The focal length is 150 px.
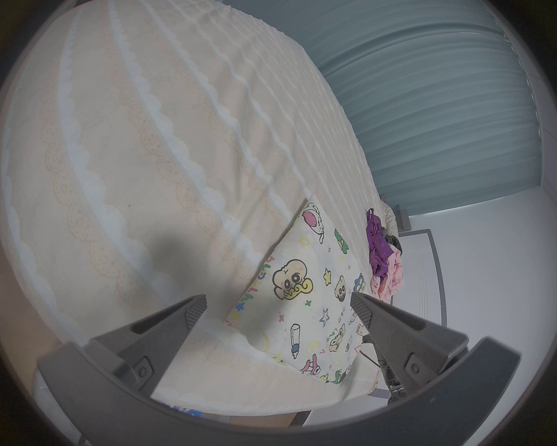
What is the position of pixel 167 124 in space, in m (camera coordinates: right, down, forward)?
(-0.098, -0.088, 0.100)

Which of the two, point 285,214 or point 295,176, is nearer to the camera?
point 285,214

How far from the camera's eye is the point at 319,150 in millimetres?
328

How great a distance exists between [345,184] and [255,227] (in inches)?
14.87

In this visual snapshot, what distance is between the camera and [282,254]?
0.474ft

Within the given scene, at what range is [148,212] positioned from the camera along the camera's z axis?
8.5 cm

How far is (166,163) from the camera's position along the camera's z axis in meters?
0.10

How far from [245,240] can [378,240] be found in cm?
57.9

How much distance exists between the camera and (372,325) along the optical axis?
66mm

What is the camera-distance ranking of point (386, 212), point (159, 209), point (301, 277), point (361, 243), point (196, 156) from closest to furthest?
point (159, 209) < point (196, 156) < point (301, 277) < point (361, 243) < point (386, 212)

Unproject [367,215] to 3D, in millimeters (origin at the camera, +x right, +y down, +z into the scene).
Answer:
(380, -30, 577)

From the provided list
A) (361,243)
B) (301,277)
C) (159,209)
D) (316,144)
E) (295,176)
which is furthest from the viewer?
(361,243)

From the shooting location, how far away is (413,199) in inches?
52.52

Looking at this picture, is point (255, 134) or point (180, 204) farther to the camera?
point (255, 134)

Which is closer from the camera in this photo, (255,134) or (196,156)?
(196,156)

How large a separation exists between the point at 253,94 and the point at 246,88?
0.01 metres

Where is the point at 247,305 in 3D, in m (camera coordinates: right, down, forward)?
(-0.025, 0.067, 0.112)

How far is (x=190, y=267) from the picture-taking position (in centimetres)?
10.1

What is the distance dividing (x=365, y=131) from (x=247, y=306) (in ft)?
5.13

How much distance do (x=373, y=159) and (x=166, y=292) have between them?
1658 millimetres

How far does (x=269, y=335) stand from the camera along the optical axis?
105 millimetres

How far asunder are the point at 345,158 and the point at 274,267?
52.2 cm

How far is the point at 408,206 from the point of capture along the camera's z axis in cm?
142.1
